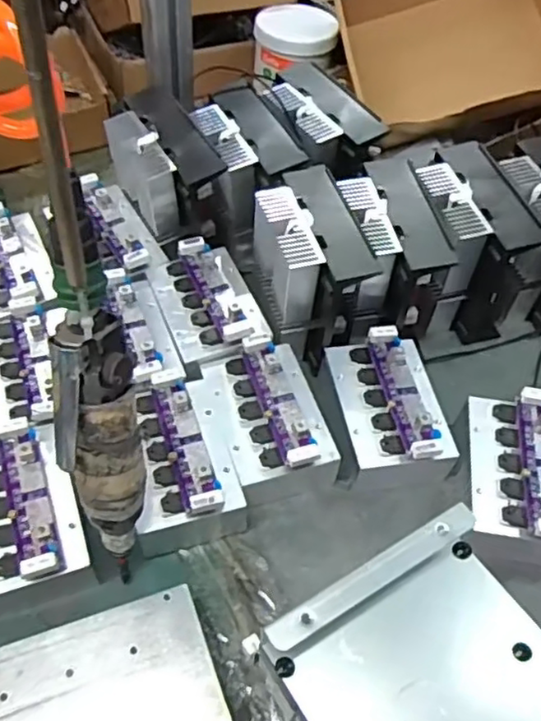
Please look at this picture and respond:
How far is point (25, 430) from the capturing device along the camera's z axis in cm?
45.6

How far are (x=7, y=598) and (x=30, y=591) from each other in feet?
0.053

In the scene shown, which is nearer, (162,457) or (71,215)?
(71,215)

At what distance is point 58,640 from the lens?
0.372 meters

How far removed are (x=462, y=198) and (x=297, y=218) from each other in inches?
5.71

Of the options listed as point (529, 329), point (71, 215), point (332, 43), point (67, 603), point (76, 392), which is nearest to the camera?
point (71, 215)

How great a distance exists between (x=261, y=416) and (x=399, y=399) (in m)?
0.111

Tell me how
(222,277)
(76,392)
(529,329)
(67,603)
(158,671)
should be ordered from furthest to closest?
(529,329) → (222,277) → (67,603) → (158,671) → (76,392)

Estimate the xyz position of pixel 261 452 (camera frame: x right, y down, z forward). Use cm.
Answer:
(-0.8, 7.1, 47.4)

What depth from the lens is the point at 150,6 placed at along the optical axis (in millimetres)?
589

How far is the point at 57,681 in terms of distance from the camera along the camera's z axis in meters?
0.358

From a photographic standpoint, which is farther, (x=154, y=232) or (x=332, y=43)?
(x=332, y=43)

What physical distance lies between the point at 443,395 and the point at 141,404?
10.52 inches

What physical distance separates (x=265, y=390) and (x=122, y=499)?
0.166m

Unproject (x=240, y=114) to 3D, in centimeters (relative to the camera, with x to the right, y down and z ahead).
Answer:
(-2.9, -22.3, 59.9)

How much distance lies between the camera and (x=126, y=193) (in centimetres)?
62.5

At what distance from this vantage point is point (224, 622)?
435 millimetres

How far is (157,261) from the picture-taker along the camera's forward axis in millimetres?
589

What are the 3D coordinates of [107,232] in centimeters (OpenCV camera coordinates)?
(-15.4, -11.9, 59.6)

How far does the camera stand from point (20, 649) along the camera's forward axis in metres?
0.368

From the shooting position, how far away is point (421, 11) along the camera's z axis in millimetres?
745

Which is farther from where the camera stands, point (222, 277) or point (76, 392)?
point (222, 277)

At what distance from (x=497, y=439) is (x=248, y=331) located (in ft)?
0.710
